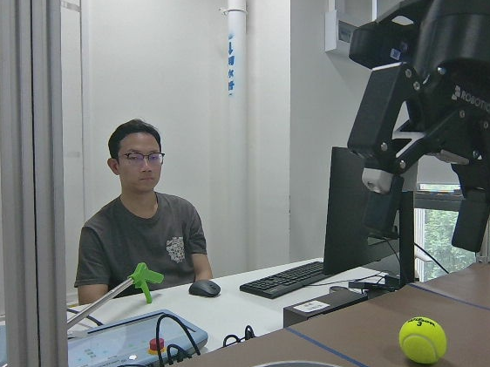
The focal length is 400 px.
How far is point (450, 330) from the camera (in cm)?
73.9
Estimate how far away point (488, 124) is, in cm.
27.6
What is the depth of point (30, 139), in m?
0.459
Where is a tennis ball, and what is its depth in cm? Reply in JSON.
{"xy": [423, 343], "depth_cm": 59.6}
